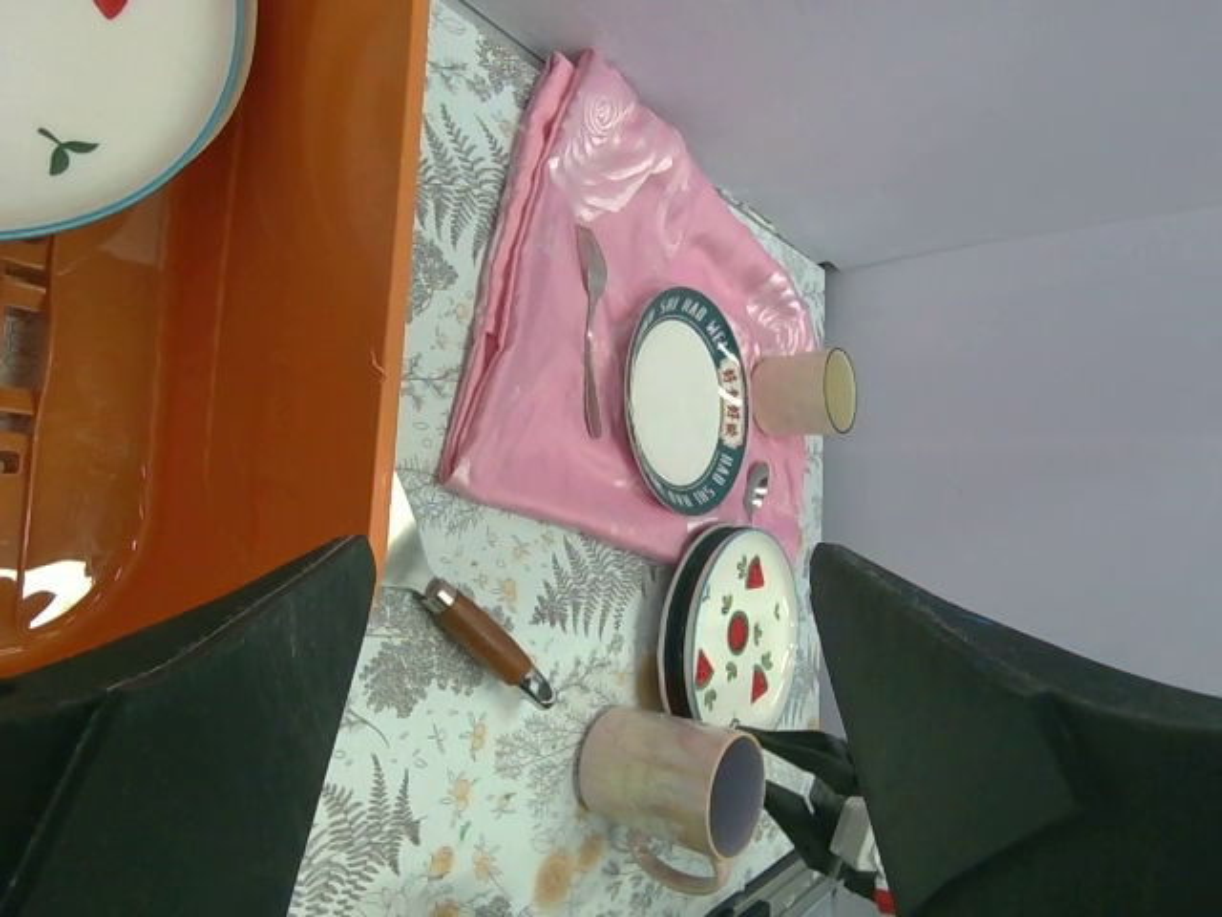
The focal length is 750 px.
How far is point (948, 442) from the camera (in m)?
0.90
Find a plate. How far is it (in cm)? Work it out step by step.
Position in the image: (684, 381)
Opposite edges: (687, 289), (687, 514)
Apparent size = 514 - 289 = 225 px
Real size ≈ 19.9 cm
Depth = focal length × real size / apparent size = 750 × 19.9 / 225 = 66.3 cm
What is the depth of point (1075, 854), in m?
0.07
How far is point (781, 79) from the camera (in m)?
0.59
